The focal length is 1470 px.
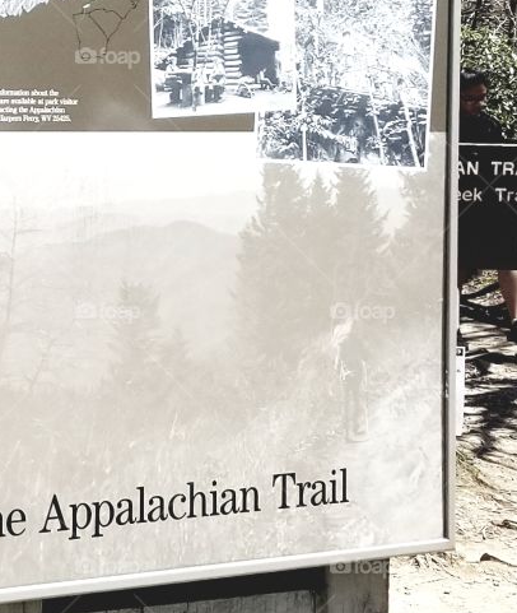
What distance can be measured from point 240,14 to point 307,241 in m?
0.46

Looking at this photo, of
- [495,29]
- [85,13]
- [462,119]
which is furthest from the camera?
[495,29]

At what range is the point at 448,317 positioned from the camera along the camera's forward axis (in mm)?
3033

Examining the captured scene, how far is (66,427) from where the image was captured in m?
2.76

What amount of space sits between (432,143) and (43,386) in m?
0.92

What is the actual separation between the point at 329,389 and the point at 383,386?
0.41 ft

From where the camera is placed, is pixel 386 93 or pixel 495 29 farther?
pixel 495 29

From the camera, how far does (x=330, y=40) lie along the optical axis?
2859 mm

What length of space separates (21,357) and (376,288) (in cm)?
72

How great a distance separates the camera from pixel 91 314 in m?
2.73

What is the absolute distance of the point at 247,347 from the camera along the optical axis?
2860 millimetres

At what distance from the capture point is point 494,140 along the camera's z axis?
8.87 meters

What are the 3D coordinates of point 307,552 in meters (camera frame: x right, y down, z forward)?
(0.10, 0.48, 2.97)

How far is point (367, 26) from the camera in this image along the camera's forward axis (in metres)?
2.88

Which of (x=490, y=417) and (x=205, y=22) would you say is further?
(x=490, y=417)

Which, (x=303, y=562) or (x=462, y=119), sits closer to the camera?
(x=303, y=562)

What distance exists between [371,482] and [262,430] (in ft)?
0.88

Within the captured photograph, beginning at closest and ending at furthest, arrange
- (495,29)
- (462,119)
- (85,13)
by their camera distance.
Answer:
(85,13) → (462,119) → (495,29)

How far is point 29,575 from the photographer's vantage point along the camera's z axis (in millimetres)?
2789

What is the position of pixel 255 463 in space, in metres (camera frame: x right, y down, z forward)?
(0.00, 0.30, 2.91)

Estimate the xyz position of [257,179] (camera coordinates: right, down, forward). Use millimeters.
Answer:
(-1, -245, 2820)

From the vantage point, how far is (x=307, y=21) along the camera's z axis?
9.28 feet

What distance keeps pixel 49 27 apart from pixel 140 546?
3.24ft
